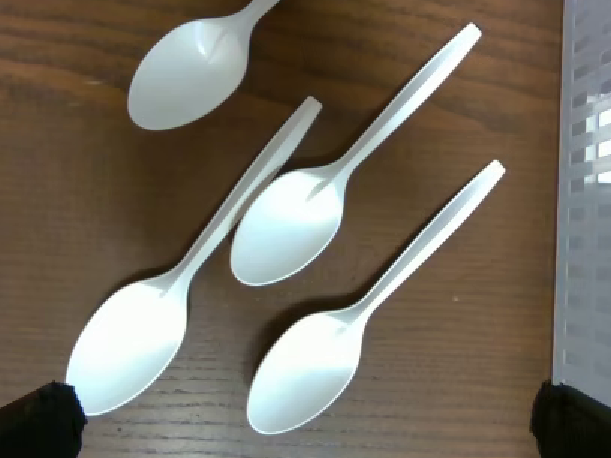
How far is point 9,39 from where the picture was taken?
0.208 metres

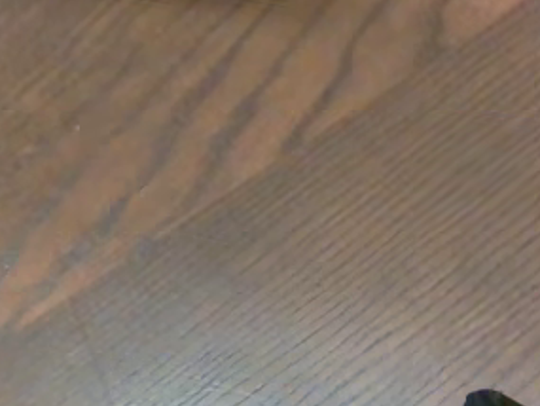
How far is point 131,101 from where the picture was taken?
0.264 metres

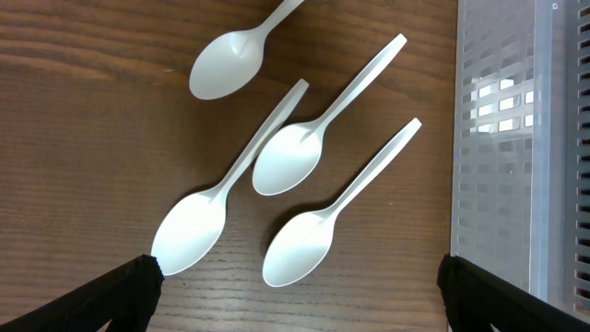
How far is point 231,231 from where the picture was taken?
0.216 metres

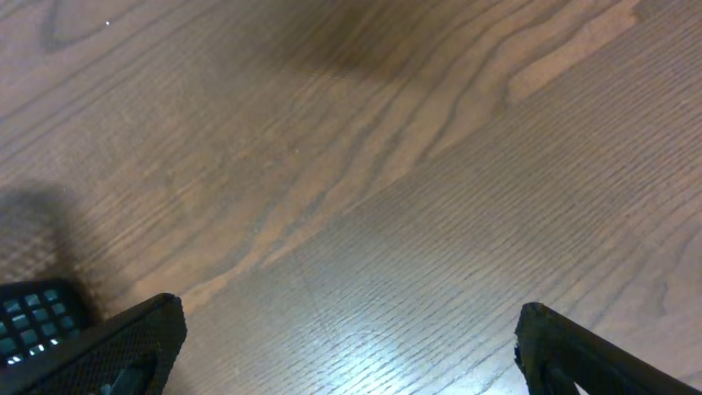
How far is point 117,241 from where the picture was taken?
0.288 metres

